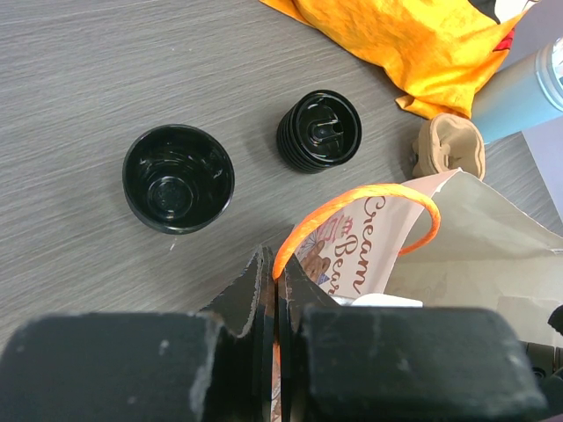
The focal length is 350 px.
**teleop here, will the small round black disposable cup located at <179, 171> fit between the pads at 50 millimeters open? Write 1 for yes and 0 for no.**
0

